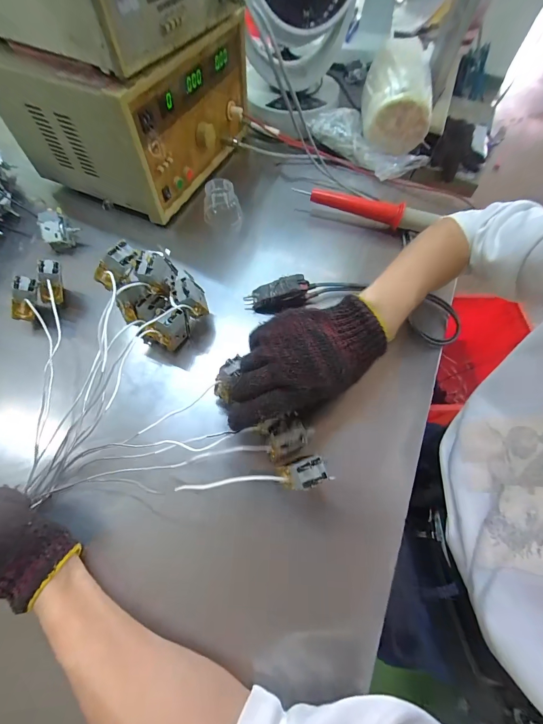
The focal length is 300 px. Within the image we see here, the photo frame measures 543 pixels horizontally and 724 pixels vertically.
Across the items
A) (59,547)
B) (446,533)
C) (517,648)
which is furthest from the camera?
(446,533)

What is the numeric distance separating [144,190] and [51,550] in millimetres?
455

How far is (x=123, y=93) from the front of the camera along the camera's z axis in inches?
13.67

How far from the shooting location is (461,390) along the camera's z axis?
119.1cm

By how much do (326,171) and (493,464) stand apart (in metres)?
0.556

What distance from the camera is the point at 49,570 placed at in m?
0.241

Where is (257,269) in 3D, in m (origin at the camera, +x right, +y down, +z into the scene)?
(-0.026, -0.171, 0.560)

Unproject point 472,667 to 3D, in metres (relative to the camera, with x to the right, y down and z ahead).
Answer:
(0.227, 0.345, 0.343)

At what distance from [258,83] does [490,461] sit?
2.479 feet

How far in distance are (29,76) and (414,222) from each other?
1.800 feet

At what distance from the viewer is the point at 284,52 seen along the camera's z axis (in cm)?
59.1

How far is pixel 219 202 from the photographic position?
0.474 m

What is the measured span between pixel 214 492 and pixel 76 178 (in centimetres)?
52.1

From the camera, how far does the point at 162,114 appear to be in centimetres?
41.0

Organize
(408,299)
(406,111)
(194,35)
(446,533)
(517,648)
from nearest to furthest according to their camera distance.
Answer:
(517,648) < (408,299) < (446,533) < (194,35) < (406,111)

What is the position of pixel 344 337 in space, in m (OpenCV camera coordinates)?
(0.069, -0.023, 0.286)

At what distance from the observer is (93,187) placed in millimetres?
482

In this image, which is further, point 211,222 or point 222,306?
point 222,306

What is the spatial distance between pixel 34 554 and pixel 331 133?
0.728 meters

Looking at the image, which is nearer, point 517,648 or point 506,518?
point 517,648

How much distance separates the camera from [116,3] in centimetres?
29.9

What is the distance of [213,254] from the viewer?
0.530m
